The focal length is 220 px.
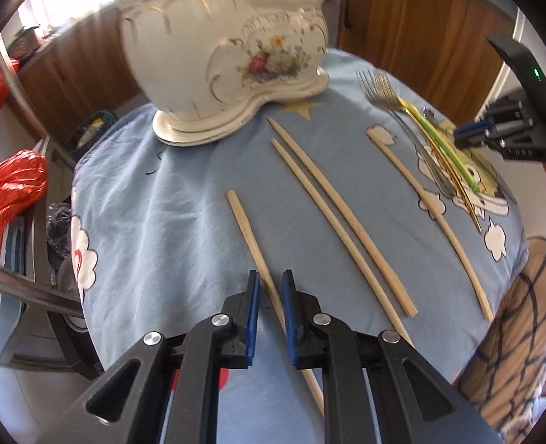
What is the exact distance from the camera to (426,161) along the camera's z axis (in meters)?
0.167

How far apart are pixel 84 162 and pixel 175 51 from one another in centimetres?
17.4

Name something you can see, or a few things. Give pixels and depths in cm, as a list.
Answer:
- blue cartoon cloth (156, 205): 14.2 cm
- cream porcelain tureen (228, 60): 11.3 cm

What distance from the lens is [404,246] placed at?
0.432 feet

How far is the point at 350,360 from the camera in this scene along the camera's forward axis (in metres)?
0.055

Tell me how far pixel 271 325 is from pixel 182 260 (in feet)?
0.218

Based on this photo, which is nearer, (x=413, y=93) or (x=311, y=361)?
(x=311, y=361)

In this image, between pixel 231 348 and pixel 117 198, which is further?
pixel 117 198

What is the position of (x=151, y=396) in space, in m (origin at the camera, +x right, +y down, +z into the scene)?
(-0.031, 0.046, 0.037)

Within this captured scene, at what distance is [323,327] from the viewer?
0.237 feet

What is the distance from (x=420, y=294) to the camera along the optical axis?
11.6cm

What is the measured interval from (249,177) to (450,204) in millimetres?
173

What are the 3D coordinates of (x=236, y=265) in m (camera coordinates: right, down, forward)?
(-0.021, 0.025, 0.127)

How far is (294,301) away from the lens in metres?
0.091

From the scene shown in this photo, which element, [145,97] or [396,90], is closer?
[396,90]

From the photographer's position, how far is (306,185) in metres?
0.153

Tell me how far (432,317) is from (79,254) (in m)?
0.271

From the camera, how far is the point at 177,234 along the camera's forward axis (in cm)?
13.5
